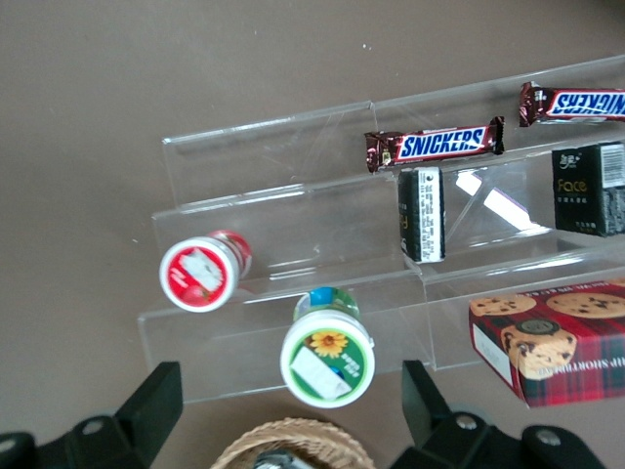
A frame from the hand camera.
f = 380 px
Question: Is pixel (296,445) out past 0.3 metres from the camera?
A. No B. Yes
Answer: B. Yes

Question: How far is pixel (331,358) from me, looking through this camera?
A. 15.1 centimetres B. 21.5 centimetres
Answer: B. 21.5 centimetres

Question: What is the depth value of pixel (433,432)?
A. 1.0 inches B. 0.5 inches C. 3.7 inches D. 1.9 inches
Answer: C. 3.7 inches

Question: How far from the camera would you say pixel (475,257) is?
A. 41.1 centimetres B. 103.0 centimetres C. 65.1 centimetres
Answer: A. 41.1 centimetres

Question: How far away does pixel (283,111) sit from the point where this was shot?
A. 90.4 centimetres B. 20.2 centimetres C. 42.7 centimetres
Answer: C. 42.7 centimetres

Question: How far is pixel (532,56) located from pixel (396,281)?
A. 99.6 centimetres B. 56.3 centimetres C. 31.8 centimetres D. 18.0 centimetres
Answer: C. 31.8 centimetres

